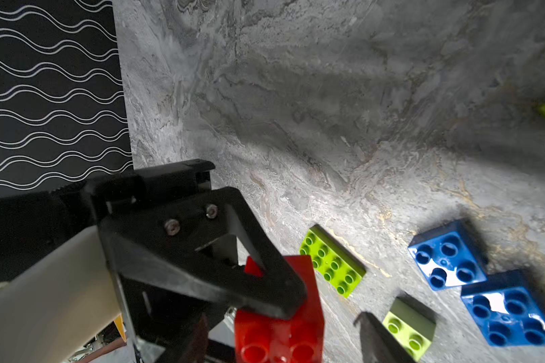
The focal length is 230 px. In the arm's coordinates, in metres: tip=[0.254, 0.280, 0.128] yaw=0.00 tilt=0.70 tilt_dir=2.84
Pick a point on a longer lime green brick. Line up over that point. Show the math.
Longer lime green brick: at (341, 270)
Where the gripper would land: (287, 327)
Error right in the picture: about -0.028 m, after correcting for the viewing angle (in raw pixels, the point is right of the landing spot)
Error up in the picture: about -0.041 m, after correcting for the viewing angle (in raw pixels, the point is above the landing spot)
Picture right, in the arm's axes = (cos(yaw), sin(yaw)) = (cos(0.00), sin(0.00)) = (1.000, 0.000)
Picture up, in the arm's axes = (-sin(yaw), cos(yaw)) = (0.000, 1.000)
Move = error right * picture right + error up * picture up = -0.028 * (1.000, 0.000) + (-0.041) * (0.000, 1.000) = (-0.028, -0.041) m
Target = tip + move = (0.254, 0.280) + (-0.028, -0.041) = (0.226, 0.239) m
Distance to move = sqrt((-0.028)^2 + (-0.041)^2) = 0.050 m
Lined up to begin with (within 0.02 m)? 0.050 >= 0.02, so no
